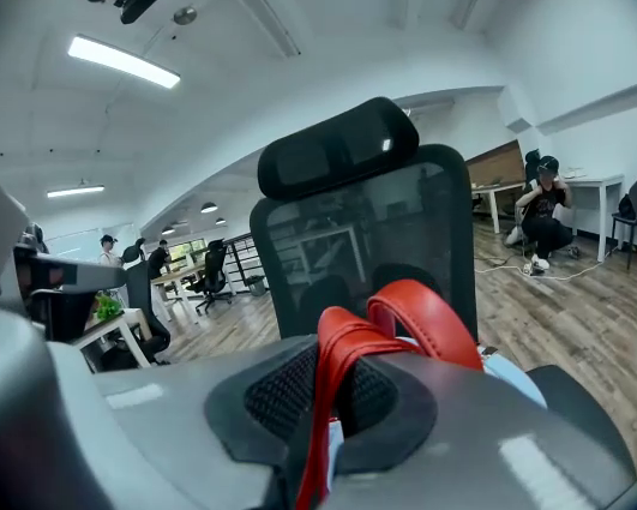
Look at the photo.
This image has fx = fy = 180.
- Can you tell me which is farther away, the surface at (344,107) or the surface at (403,131)?
a: the surface at (344,107)
b: the surface at (403,131)
- a: the surface at (344,107)
- Tell me the distance between the surface at (298,220) and the surface at (440,223).
a: 75 millimetres
b: 301 millimetres
c: 150 millimetres
- b: 301 millimetres
- What's the distance from my viewpoint to the surface at (299,91)?
a: 4357 millimetres
b: 1982 millimetres
- b: 1982 millimetres
- Out of the surface at (298,220) and the surface at (472,312), which is closer in?
a: the surface at (298,220)
b: the surface at (472,312)
- b: the surface at (472,312)
